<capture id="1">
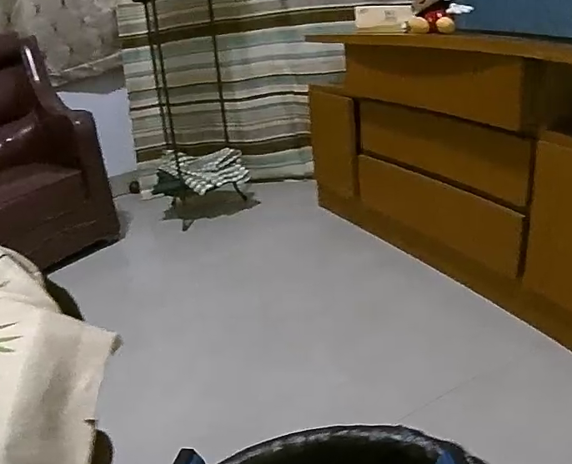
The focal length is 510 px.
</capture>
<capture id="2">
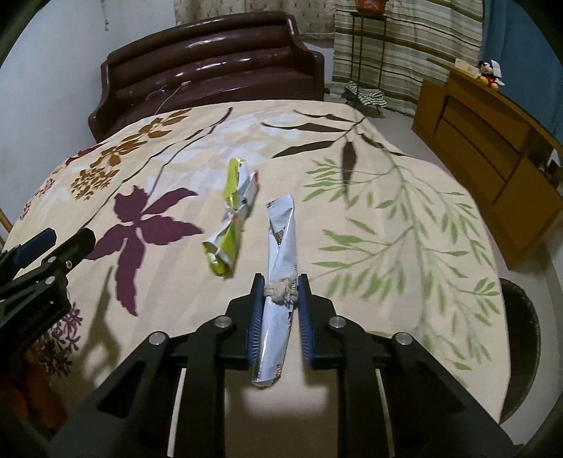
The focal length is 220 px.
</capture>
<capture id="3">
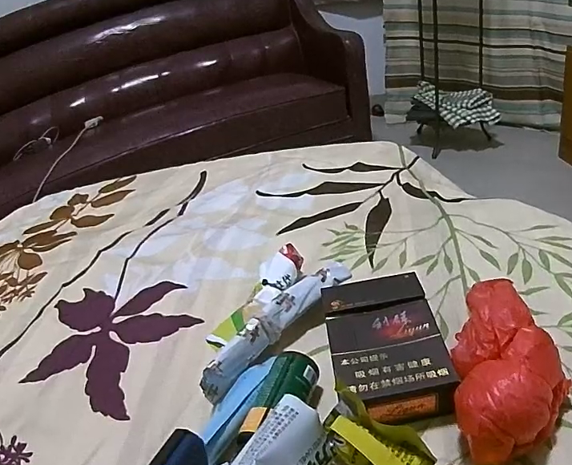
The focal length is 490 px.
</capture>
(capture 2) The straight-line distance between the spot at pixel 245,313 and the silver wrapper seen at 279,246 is 5.1 centimeters.
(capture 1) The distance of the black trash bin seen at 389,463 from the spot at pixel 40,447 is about 21.8 centimeters.
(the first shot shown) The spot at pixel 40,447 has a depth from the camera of 22.1 centimeters.
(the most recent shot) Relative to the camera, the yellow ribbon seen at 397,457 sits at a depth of 17.6 centimeters.
